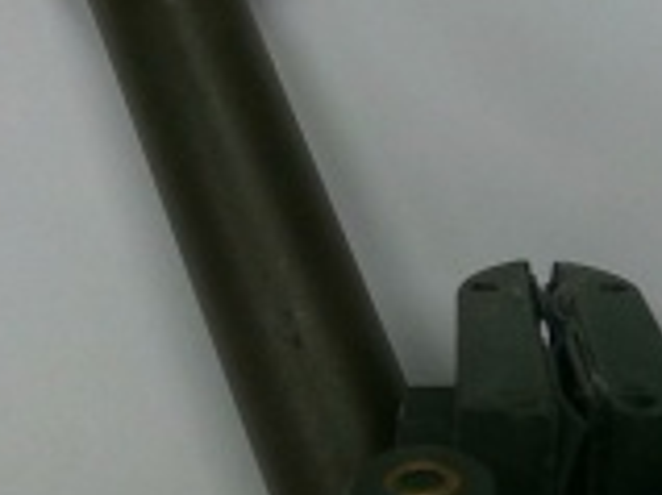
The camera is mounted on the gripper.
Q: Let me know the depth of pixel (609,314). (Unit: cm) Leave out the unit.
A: 8.3
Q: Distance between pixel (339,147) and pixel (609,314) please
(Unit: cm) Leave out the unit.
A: 5.3
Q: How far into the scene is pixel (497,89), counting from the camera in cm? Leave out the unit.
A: 12.6
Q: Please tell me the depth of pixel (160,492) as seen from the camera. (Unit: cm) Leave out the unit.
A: 11.4
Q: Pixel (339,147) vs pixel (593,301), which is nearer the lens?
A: pixel (593,301)
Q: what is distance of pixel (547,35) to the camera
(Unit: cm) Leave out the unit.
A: 12.8
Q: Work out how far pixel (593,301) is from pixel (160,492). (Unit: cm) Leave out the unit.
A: 6.0
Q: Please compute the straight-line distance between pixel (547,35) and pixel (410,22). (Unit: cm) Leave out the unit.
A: 2.0
